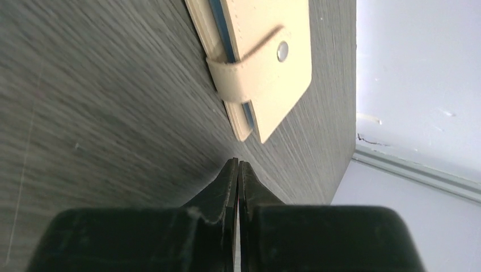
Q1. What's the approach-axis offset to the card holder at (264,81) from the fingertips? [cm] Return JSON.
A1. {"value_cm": 1.7}

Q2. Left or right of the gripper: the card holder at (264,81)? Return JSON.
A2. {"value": "right"}

